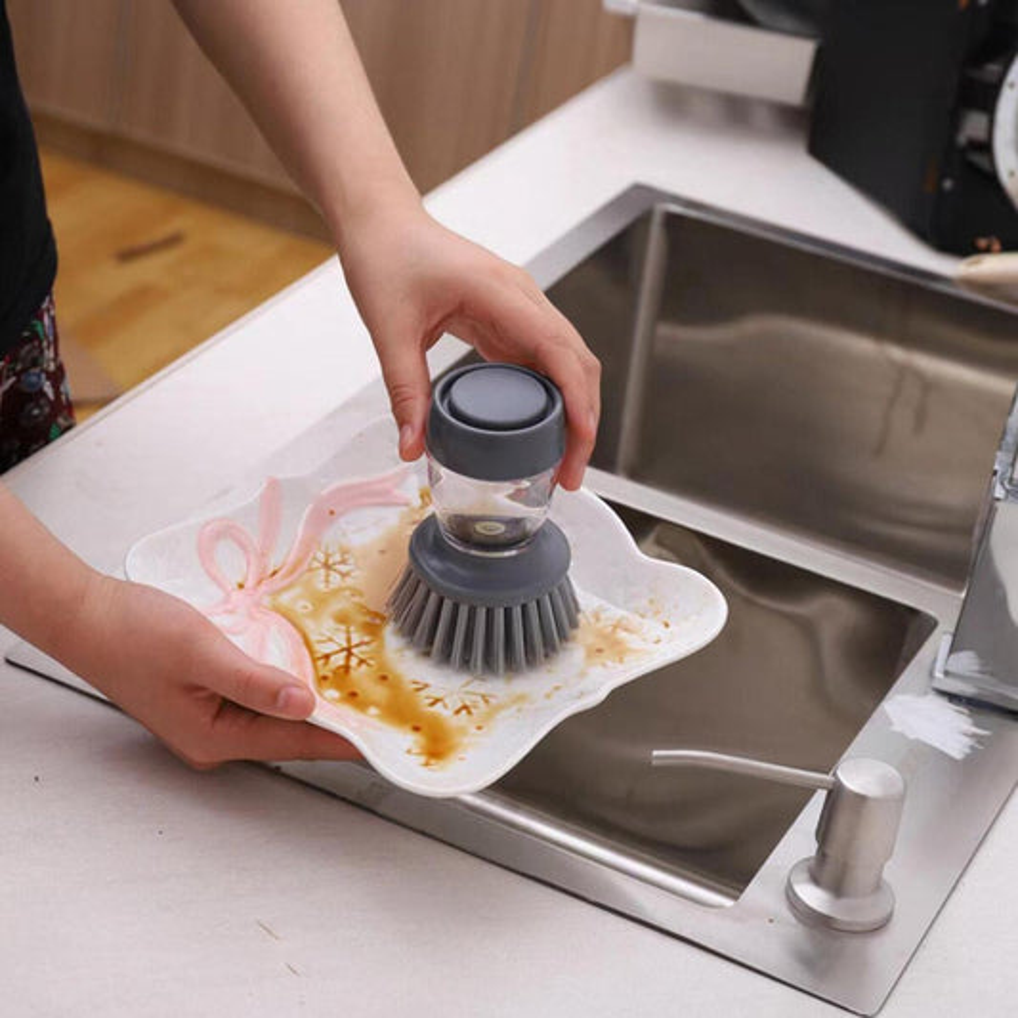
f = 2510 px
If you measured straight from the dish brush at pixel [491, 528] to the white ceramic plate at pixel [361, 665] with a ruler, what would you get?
As the crow flies, the dish brush at pixel [491, 528] to the white ceramic plate at pixel [361, 665] is 7.1 cm.
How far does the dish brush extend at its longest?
The estimate for the length of the dish brush is 11.2 cm.
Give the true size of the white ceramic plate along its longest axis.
The real-world length of the white ceramic plate comes to approximately 21.2 cm.
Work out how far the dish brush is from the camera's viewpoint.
The scene depth at the dish brush is 91.4 cm.
